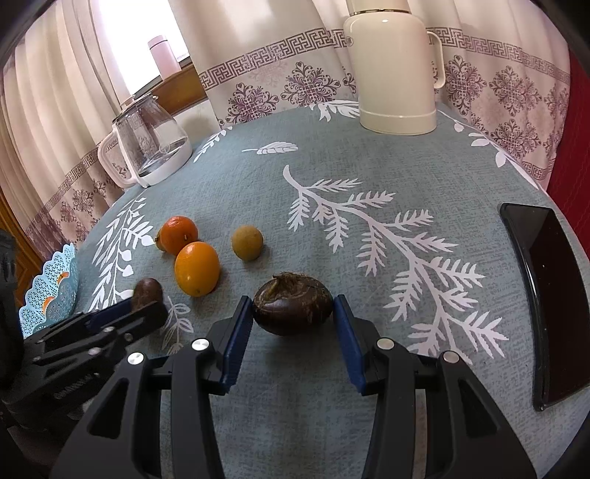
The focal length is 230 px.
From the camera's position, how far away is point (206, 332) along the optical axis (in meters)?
0.144

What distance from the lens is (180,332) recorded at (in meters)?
0.149

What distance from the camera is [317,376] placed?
10.8 centimetres

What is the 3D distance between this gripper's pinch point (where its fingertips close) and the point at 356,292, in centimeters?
3.8

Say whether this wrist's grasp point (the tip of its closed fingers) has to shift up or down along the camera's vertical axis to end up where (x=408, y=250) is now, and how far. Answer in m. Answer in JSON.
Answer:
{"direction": "up", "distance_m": 0.032}

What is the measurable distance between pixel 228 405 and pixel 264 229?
145 millimetres

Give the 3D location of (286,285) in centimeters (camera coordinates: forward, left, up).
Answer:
(11.2, 0.3, -2.1)

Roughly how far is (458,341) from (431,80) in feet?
1.052

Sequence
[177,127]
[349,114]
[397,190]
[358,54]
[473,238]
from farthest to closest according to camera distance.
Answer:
[177,127] → [349,114] → [358,54] → [397,190] → [473,238]

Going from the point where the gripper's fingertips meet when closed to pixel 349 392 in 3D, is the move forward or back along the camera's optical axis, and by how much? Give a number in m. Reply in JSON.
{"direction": "back", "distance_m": 0.033}

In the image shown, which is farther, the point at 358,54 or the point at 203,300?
the point at 358,54

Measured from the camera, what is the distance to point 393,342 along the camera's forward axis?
0.073m

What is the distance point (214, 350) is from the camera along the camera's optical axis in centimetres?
7.4

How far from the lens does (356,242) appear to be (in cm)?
16.0

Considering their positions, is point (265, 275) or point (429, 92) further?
point (429, 92)

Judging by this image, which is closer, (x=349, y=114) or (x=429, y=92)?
(x=429, y=92)

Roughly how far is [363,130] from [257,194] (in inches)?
7.36

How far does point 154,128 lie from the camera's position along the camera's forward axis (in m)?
0.375

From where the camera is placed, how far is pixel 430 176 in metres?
0.186

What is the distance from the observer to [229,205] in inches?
9.60

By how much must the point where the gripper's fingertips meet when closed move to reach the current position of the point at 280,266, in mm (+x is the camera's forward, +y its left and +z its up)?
(37, 11, 19)

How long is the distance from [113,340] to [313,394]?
11.6 cm

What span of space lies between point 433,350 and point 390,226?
0.097 meters

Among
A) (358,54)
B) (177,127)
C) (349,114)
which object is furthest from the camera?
(177,127)

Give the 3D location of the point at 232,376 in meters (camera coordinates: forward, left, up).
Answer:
(0.069, 0.022, -0.048)

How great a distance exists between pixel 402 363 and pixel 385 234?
11.1 cm

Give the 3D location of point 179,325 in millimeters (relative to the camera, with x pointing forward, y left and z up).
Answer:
(155, 90, -66)
